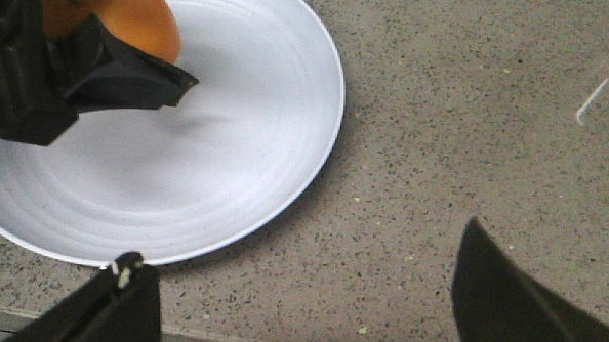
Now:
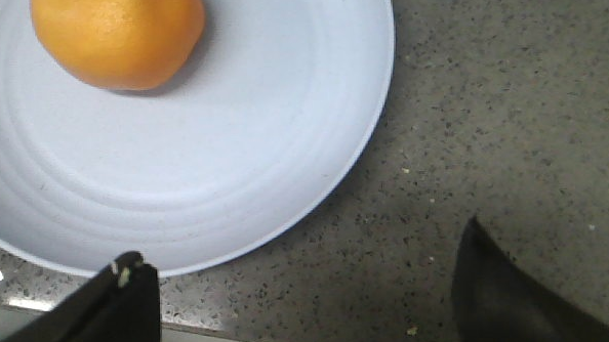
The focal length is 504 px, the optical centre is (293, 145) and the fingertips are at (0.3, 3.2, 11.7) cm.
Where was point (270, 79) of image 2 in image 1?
[245, 125]
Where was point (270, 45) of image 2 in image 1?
[246, 101]
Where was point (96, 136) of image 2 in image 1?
[94, 165]
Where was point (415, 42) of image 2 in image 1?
[363, 104]
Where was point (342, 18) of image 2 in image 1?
[305, 82]
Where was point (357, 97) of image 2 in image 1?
[316, 137]
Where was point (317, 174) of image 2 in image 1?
[282, 194]
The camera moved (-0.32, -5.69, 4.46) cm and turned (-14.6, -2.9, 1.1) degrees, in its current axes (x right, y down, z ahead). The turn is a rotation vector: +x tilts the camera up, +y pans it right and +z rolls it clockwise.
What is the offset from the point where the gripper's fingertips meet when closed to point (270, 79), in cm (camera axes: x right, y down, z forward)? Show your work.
In image 1: (245, 125)
Lens distortion: small
Without the rotation = (245, 125) rotated by (14.6, 2.9, -1.1) degrees = (268, -7)
Shift in y = -7 - 79 = -86 px
Pixels from centre = -7 - 145 = -152 px
Depth = (focal length * move down - pixels from centre * move ahead) / shift = (504 * (-5.69) - (-152) * 4.46) / (-86) = (-2867.76 - (-677.92)) / (-86) = -2189.84 / (-86) = 25.5 cm
Right of the camera = (x - centre x) * depth / focal length = (270 - 293) * 25.5 / 504 = -1.2 cm
Down from the camera = (y - centre y) * depth / focal length = (79 - 145) * 25.5 / 504 = -3.3 cm
From the fingertips = (right, down, depth) - fingertips = (-1.2, -3.3, 25.5) - (0.3, 3.2, 11.7) = (-1.5, -6.5, 13.8) cm
If I closed now, would that point be between the fingertips? no
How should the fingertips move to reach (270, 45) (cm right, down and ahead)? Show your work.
In image 1: (246, 101)
Lens distortion: small
Without the rotation = (246, 101) rotated by (14.6, 2.9, -1.1) degrees = (268, -33)
Shift in y = -33 - 45 = -78 px
Pixels from centre = -33 - 145 = -178 px
Depth = (focal length * move down - pixels from centre * move ahead) / shift = (504 * (-5.69) - (-178) * 4.46) / (-78) = (-2867.76 - (-793.88)) / (-78) = -2073.88 / (-78) = 26.6 cm
Right of the camera = (x - centre x) * depth / focal length = (270 - 293) * 26.6 / 504 = -1.2 cm
Down from the camera = (y - centre y) * depth / focal length = (45 - 145) * 26.6 / 504 = -5.3 cm
From the fingertips = (right, down, depth) - fingertips = (-1.2, -5.3, 26.6) - (0.3, 3.2, 11.7) = (-1.5, -8.5, 14.9) cm
If I closed now, would that point be between the fingertips? no
